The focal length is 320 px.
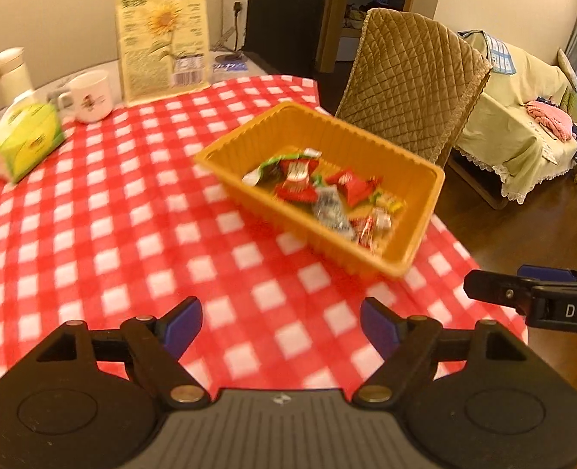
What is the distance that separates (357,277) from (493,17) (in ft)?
7.920

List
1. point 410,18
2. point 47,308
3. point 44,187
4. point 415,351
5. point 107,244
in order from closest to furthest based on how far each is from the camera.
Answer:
point 415,351 → point 47,308 → point 107,244 → point 44,187 → point 410,18

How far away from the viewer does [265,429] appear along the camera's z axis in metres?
0.051

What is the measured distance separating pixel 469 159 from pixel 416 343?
80.51 inches

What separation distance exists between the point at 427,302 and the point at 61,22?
4.586ft

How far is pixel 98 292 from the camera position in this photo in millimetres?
301

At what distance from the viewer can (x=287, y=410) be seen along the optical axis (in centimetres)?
5.7

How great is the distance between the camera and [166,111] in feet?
1.795

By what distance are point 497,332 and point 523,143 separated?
6.116 ft

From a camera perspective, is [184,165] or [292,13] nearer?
[184,165]

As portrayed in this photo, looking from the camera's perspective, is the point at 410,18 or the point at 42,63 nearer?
the point at 410,18

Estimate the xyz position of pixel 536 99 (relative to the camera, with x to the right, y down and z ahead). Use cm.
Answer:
(235.4, -124.0, 214.9)

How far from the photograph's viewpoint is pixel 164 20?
1.650 feet

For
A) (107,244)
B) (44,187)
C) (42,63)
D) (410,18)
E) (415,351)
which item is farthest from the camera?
(42,63)

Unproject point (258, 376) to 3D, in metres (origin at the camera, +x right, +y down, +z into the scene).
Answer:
(-0.027, 0.130, 0.271)

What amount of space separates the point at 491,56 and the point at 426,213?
185.8 centimetres

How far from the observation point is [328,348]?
0.300 meters

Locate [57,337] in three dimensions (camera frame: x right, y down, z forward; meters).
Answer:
(-0.069, 0.032, 0.074)

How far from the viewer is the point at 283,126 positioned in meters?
0.484

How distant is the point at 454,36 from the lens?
2.097 ft

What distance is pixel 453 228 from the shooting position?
1.576 m

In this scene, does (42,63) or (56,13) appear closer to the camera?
(56,13)

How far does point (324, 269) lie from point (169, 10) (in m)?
0.580
